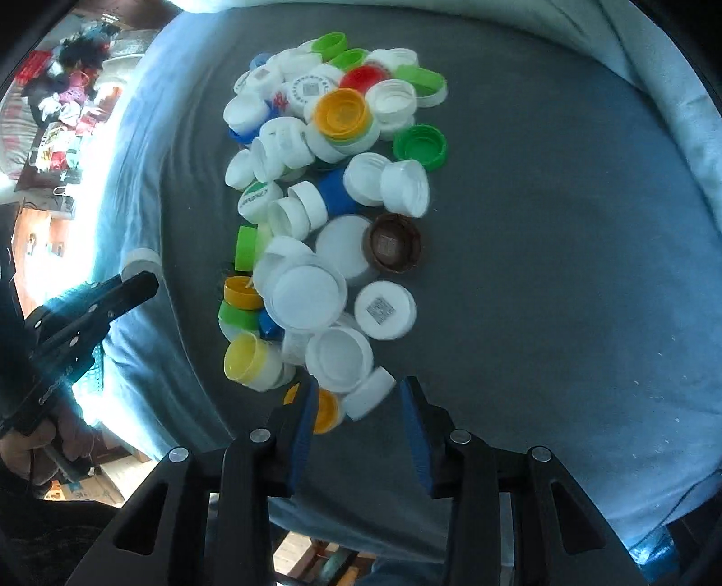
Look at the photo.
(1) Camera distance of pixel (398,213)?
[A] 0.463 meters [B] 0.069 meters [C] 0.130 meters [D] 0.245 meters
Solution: [C] 0.130 meters
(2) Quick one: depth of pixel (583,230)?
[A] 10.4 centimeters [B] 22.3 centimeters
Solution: [A] 10.4 centimeters
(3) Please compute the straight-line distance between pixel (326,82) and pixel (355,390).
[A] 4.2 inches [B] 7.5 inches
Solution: [B] 7.5 inches
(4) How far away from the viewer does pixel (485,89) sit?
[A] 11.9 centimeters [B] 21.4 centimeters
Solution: [A] 11.9 centimeters
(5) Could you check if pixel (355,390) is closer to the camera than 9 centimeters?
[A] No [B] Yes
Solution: [A] No
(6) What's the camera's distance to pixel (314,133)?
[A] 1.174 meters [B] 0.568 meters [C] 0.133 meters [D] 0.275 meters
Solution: [C] 0.133 meters
